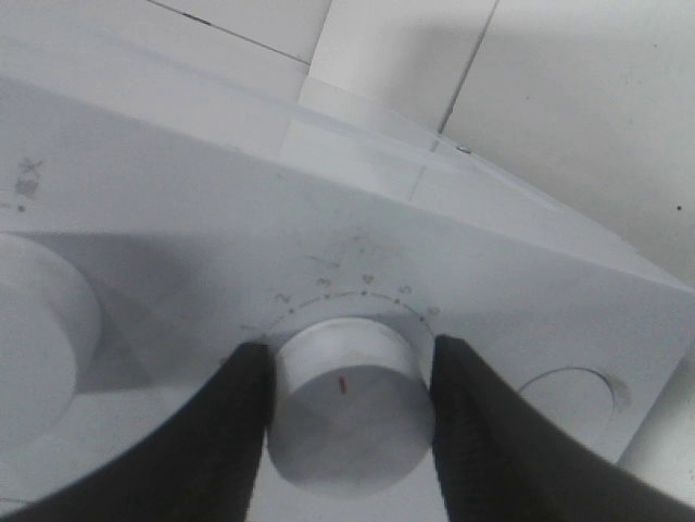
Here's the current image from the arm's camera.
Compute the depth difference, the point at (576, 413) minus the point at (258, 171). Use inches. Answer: 1.6
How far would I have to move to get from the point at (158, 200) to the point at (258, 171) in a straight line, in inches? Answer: 0.8
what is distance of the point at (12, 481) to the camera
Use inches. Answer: 4.8
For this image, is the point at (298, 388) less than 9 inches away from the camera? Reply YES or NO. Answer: YES.
